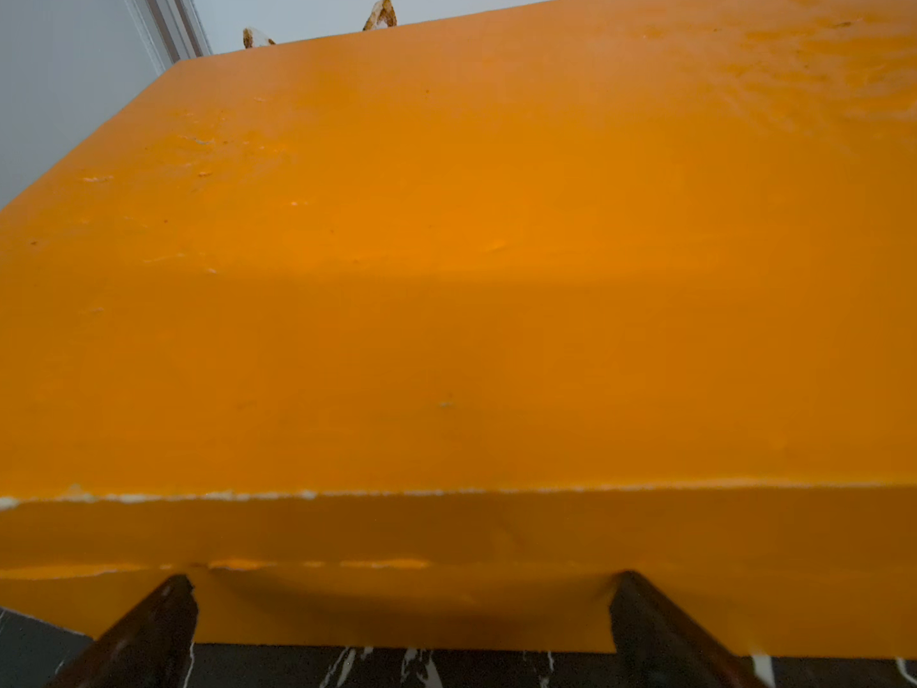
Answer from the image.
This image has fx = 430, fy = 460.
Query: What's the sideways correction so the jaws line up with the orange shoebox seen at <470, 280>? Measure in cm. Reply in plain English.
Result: Taken left-right from the claw, the orange shoebox seen at <470, 280> is located 1.4 cm right.
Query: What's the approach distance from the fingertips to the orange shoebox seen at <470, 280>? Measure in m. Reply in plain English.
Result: Depth-wise, along the approach, the orange shoebox seen at <470, 280> lies in front of the fingers by 0.028 m.
